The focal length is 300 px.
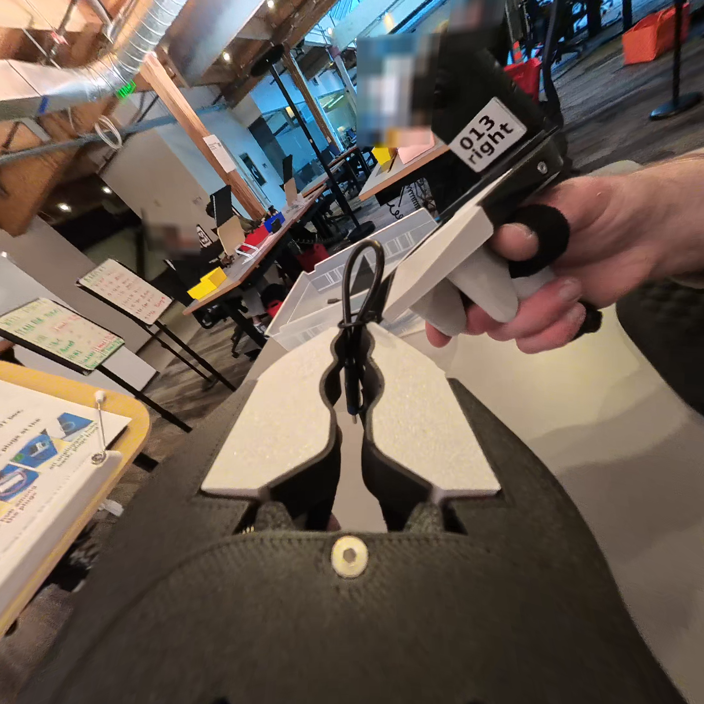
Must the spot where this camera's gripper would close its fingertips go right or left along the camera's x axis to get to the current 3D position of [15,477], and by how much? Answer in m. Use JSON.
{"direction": "left", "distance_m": 0.298}

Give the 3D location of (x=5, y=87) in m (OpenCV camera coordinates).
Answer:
(-2.816, -2.152, 2.399)

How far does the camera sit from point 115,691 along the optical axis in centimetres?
3.7

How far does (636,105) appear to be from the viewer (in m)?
2.31

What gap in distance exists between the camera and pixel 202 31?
3.22 m

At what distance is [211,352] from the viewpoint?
12.725 feet

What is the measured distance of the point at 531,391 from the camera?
0.29m

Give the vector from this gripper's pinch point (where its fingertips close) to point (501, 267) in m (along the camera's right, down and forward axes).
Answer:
(0.077, -0.033, 0.009)

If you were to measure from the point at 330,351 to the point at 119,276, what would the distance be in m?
1.77

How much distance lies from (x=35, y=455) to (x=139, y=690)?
1.188ft

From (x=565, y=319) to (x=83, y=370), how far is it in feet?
4.85

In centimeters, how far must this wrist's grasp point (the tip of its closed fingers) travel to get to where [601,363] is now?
26.1

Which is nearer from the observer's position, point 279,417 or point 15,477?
point 279,417

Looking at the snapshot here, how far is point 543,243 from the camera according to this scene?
143mm

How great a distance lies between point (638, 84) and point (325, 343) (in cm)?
419.6

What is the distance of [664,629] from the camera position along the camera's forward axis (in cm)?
15.6

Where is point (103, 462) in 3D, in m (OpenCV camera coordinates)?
(-0.231, 0.102, 0.275)

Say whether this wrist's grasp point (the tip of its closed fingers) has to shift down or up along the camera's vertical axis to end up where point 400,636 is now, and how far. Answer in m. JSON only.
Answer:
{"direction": "down", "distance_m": 0.050}

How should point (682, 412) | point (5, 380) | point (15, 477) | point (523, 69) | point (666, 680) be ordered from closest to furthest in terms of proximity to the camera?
point (666, 680) < point (682, 412) < point (15, 477) < point (5, 380) < point (523, 69)

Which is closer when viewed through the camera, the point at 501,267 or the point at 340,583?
the point at 340,583

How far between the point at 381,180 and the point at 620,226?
165.0 cm

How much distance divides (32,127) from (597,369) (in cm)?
645.8

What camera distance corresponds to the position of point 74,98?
9.570 feet

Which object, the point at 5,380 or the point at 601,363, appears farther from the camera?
the point at 5,380

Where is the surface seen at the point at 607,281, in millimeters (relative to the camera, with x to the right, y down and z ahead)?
(156, -43, 180)

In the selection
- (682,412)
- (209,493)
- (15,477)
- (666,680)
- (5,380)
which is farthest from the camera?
(5,380)

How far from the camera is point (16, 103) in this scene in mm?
2473
